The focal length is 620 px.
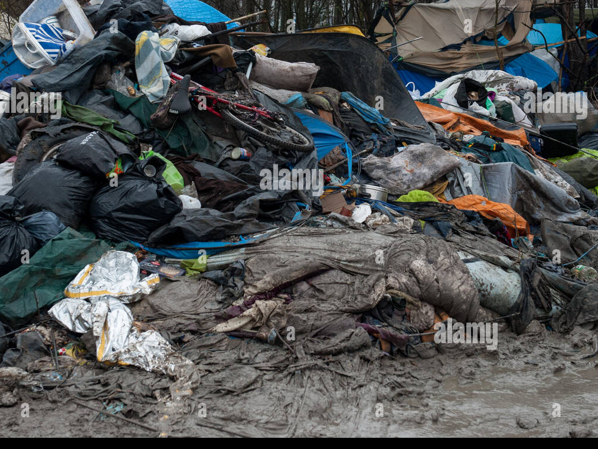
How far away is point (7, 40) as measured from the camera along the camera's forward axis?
9.28 m

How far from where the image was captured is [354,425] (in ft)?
9.76

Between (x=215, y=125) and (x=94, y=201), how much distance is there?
162cm

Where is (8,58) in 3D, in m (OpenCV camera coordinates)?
(-3.07, -1.75, 6.42)

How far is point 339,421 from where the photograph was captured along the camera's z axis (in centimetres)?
301

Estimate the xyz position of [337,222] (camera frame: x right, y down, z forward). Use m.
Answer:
(0.31, -0.02, 4.98)

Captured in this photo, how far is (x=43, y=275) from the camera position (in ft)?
12.9

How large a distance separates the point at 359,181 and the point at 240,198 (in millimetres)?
1403

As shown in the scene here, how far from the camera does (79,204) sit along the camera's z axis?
4.49 m

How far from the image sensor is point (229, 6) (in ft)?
54.1

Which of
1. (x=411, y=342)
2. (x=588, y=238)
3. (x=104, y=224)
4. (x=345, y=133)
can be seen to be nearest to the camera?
(x=411, y=342)

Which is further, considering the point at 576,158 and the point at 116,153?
the point at 576,158

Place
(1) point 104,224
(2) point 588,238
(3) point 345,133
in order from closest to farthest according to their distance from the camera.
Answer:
(1) point 104,224 → (2) point 588,238 → (3) point 345,133

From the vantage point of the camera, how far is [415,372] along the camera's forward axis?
141 inches

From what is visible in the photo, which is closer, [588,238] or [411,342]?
[411,342]

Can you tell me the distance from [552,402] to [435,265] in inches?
45.3

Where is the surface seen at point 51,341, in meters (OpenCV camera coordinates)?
(-1.47, 0.69, 3.65)

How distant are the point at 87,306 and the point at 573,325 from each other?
319cm

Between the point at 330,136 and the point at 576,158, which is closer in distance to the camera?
the point at 330,136

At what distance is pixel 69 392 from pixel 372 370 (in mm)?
1635

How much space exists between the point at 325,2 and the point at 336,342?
47.1 ft

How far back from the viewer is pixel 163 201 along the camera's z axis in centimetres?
455

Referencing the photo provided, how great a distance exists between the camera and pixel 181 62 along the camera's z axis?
20.1 ft
